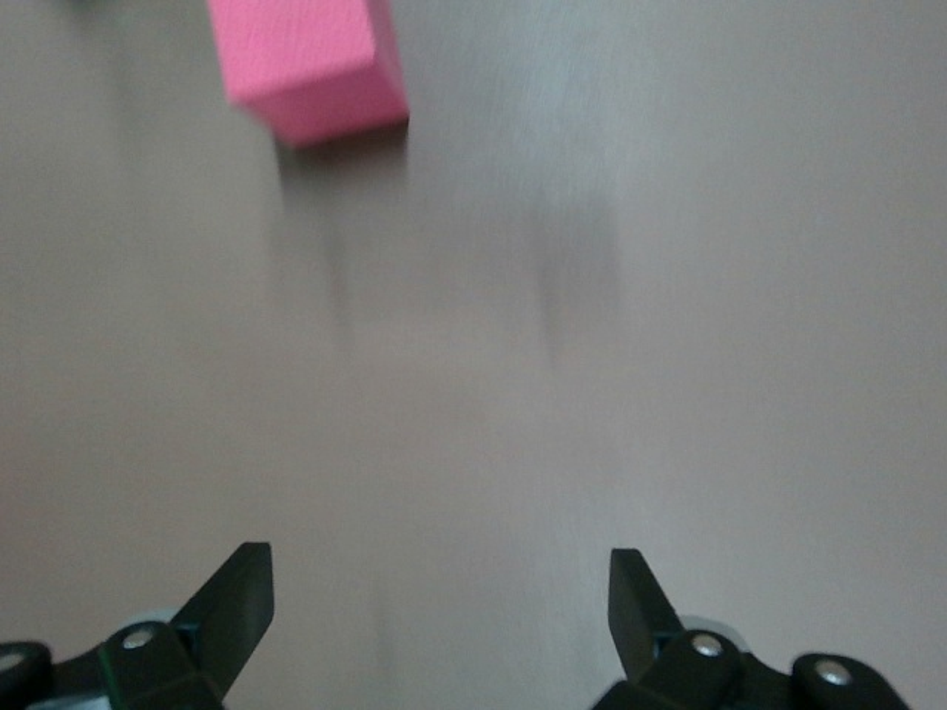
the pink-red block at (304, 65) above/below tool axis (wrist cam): up by 16.8 centimeters
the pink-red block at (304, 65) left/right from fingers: left by 5.5 centimeters
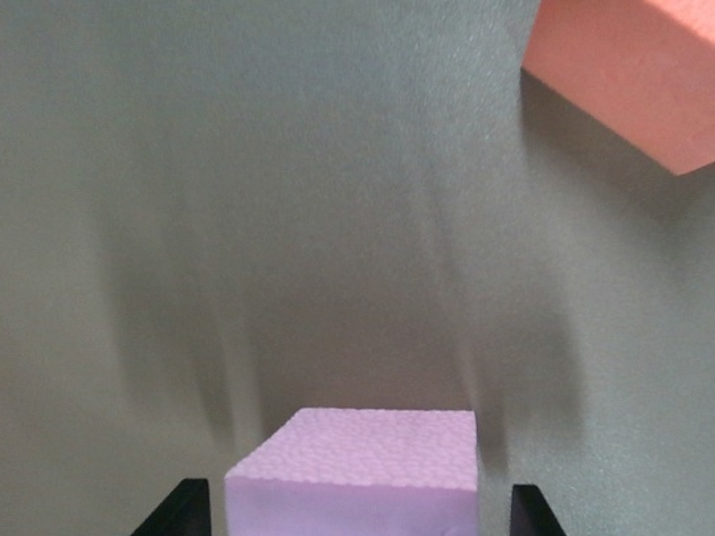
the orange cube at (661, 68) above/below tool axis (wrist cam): up by 12.1 centimeters
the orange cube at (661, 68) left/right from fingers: right by 7.0 centimeters
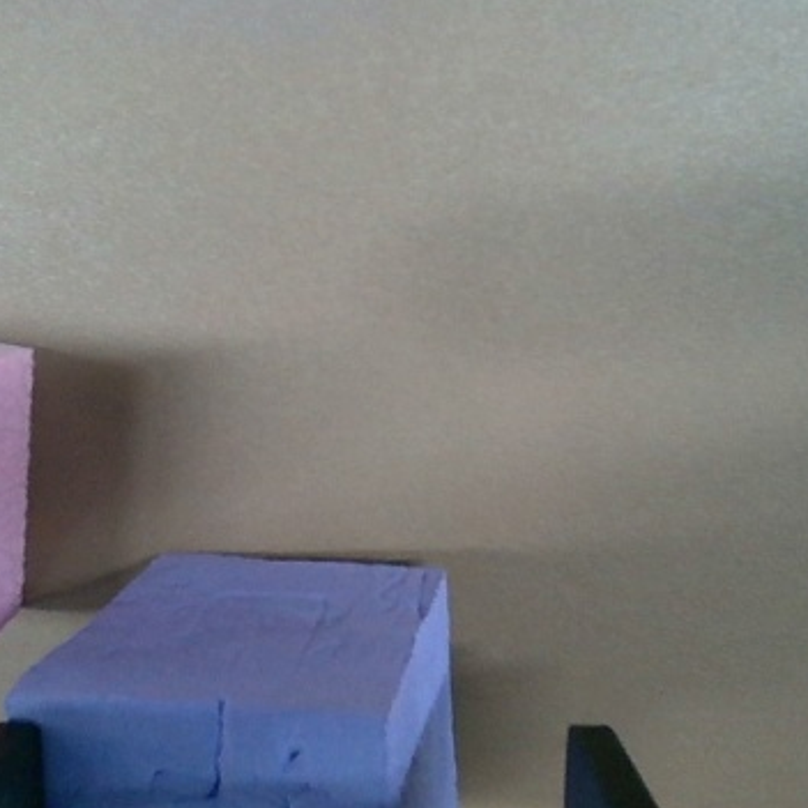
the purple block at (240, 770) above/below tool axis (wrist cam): up by 1.2 centimeters
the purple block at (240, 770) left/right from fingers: left by 0.9 centimeters
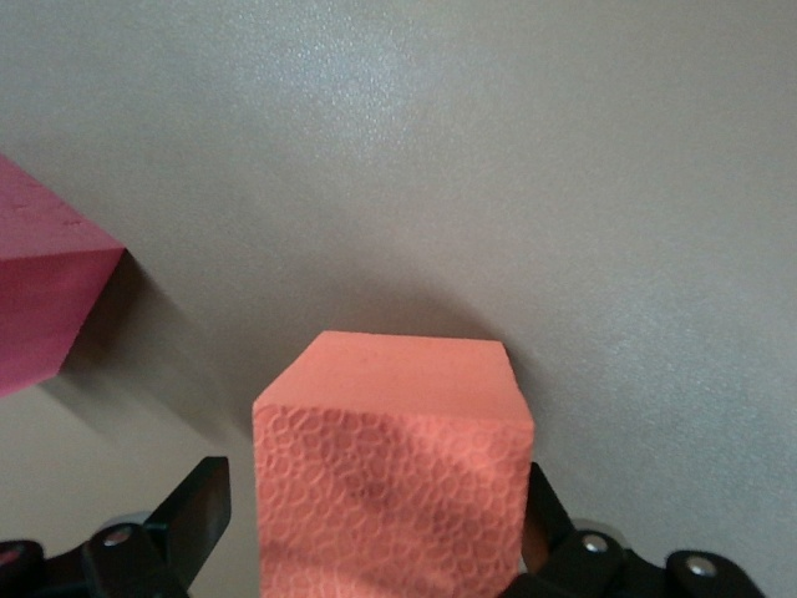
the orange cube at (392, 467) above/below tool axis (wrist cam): up by 3.2 centimeters
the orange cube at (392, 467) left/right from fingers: right by 0.8 centimeters
